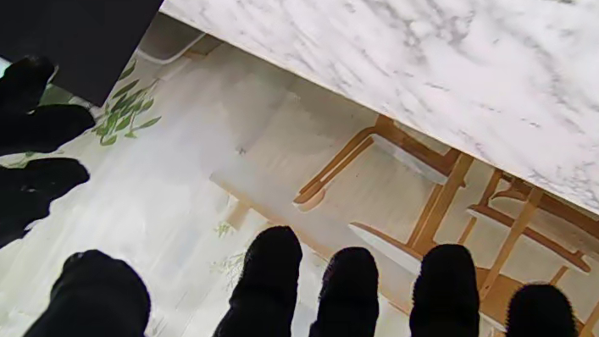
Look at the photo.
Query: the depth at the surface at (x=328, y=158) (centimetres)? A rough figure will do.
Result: 66 centimetres
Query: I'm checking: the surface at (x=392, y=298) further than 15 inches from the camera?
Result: yes
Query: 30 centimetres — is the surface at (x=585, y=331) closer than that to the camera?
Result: no
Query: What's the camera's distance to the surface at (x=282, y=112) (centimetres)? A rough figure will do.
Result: 71 centimetres
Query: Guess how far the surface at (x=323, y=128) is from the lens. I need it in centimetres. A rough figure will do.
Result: 68 centimetres
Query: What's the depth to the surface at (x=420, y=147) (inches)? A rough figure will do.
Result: 25 inches
